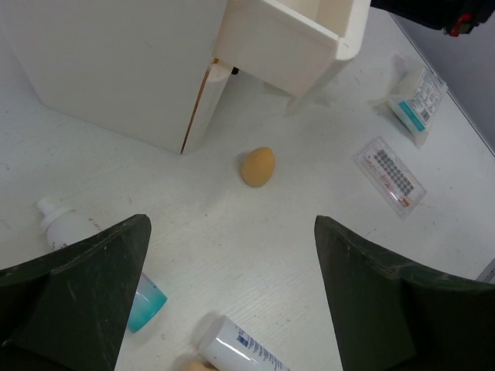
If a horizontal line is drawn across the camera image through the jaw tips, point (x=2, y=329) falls below it.
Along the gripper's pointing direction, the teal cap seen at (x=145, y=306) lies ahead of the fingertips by 1.0 cm.
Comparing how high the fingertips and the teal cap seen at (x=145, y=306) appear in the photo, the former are higher.
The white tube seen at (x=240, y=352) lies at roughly 29.4 cm from the camera.
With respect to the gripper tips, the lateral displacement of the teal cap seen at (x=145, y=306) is 8.4 cm to the left.
